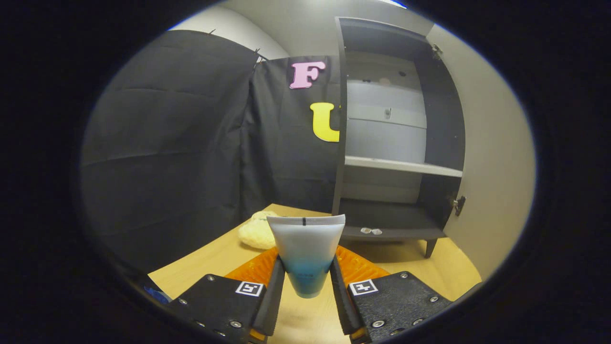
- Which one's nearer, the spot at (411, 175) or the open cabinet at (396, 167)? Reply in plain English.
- Measured from the camera, the closer of the spot at (411, 175) and the open cabinet at (396, 167) is the open cabinet at (396, 167).
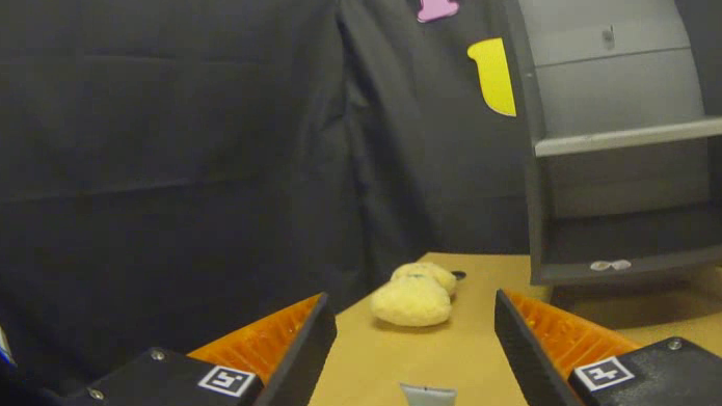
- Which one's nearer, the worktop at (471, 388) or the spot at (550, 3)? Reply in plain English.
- Measured from the camera, the closer of the worktop at (471, 388) and the spot at (550, 3) is the worktop at (471, 388).
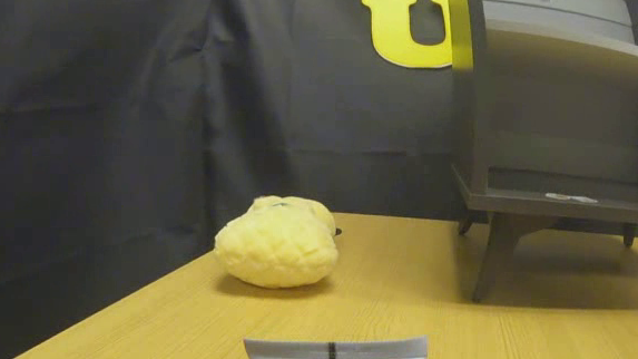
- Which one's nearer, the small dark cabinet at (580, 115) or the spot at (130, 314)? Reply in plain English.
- Measured from the camera, the closer of the small dark cabinet at (580, 115) and the spot at (130, 314) is the spot at (130, 314).
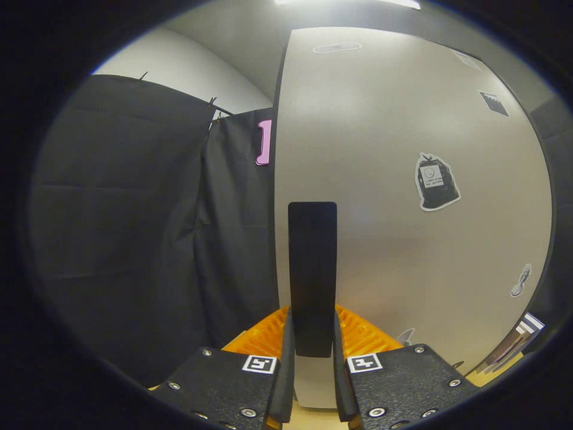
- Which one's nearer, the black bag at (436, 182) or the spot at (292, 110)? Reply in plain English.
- Measured from the camera, the closer of the black bag at (436, 182) and the spot at (292, 110) is the black bag at (436, 182).
